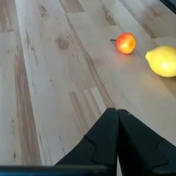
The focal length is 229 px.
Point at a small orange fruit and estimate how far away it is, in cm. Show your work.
Pixel: (125, 43)
Opposite edges: (126, 32), (126, 53)
Span in pixels = 53 - 32 = 21 px
Actual span ~ 3.3 cm
Depth = focal length * actual span / span in pixels = 229 * 3.3 / 21 = 36.0 cm
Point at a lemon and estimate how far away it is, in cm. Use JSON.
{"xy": [168, 61], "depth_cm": 31.3}
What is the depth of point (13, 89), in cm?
30.4
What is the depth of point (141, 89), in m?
0.317
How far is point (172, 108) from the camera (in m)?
0.294
